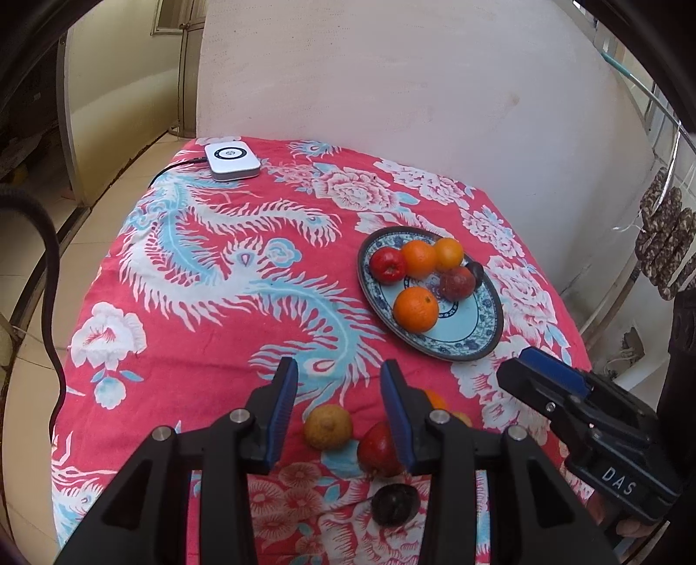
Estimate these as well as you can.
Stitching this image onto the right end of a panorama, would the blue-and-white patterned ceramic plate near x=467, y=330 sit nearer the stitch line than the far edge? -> no
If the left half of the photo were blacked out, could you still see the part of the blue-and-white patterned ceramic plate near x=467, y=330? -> yes
